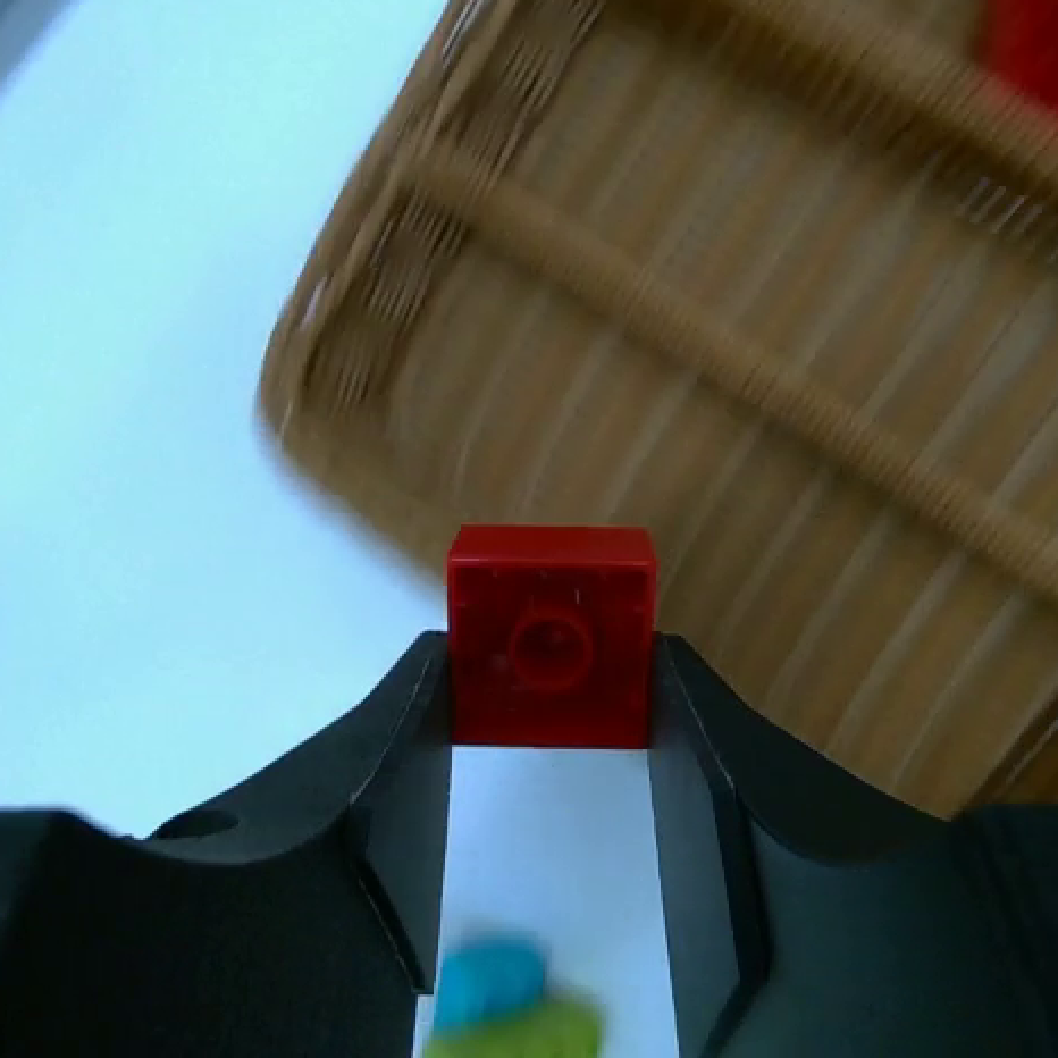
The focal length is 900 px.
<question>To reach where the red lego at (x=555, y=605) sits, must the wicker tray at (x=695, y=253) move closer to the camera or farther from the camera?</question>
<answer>Closer.</answer>
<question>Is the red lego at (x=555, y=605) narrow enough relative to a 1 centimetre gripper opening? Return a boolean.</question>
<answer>False</answer>
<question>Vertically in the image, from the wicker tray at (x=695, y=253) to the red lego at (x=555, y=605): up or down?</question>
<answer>Down.</answer>
